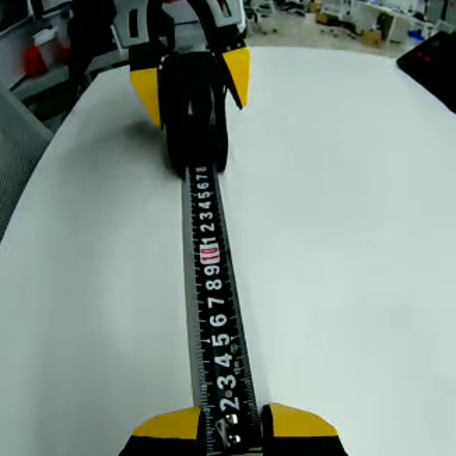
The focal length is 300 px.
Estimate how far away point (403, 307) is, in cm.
15.3
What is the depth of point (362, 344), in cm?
14.3
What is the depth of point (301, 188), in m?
0.209
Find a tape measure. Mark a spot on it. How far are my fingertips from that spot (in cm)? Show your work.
Where the fingertips would meet: at (244, 395), depth ≈ 12.5 cm
Tape measure: at (221, 369), depth ≈ 12.5 cm
Forward = object depth - fingertip depth = 12.5 - 12.5 = 0.0 cm
Right of the fingertips ≈ -1.0 cm
Down from the fingertips ≈ -1.3 cm
Straight-line distance = sqrt(forward^2 + right^2 + down^2) = sqrt(0.0^2 + (-1.0)^2 + (-1.3)^2) = 1.6 cm
